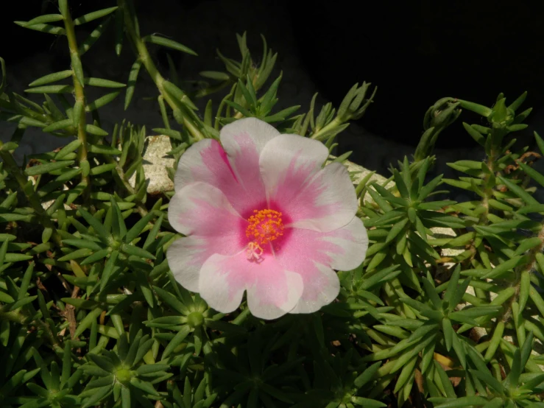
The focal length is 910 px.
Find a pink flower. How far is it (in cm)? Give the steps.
Pixel: (263, 221)
Endpoints: (182, 156), (338, 281)
Span in the image = √((338 − 182)² + (281 − 156)²) = 200 px
Real span ≈ 4.7 cm
Distance = focal length × real span / span in the image = 910 × 4.7 / 200 = 21.4 cm
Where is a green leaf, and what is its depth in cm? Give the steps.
Pixel: (168, 43)
Endpoints: (144, 37), (197, 54)
Span in the image = √((197 − 144)² + (54 − 37)²) = 56 px
Real span ≈ 1.6 cm
Distance = focal length × real span / span in the image = 910 × 1.6 / 56 = 26.0 cm
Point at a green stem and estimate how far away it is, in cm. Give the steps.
Pixel: (80, 102)
Endpoints: (67, 9), (87, 200)
Span in the image = √((87 − 67)² + (200 − 9)²) = 192 px
Real span ≈ 5.5 cm
Distance = focal length × real span / span in the image = 910 × 5.5 / 192 = 26.1 cm
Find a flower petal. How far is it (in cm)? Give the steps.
Pixel: (252, 279)
Endpoints: (199, 278), (300, 294)
Span in the image = √((300 − 199)² + (294 − 278)²) = 102 px
Real span ≈ 2.3 cm
Distance = focal length × real span / span in the image = 910 × 2.3 / 102 = 20.5 cm
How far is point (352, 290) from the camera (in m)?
0.248
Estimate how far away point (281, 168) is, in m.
0.215
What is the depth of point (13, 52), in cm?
38.2
